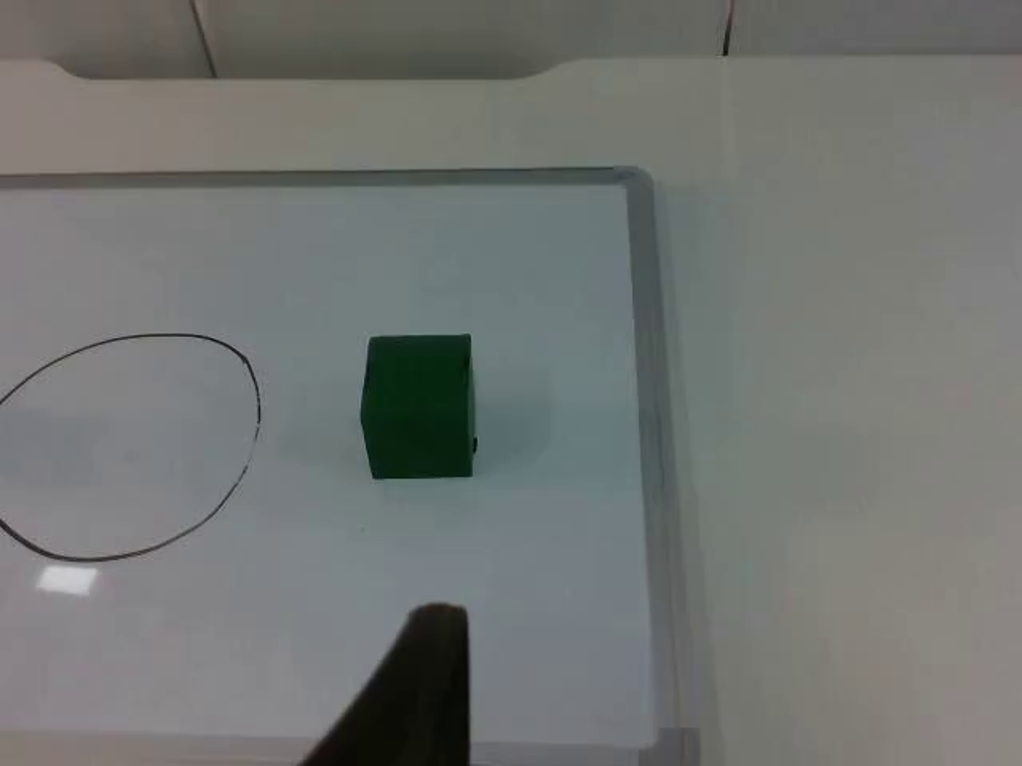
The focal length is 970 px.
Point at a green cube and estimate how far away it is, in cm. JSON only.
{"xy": [419, 404], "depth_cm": 44.0}
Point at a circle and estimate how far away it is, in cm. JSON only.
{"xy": [120, 449], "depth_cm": 49.6}
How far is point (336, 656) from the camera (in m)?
0.415
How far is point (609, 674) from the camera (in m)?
0.403
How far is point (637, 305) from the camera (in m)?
0.548
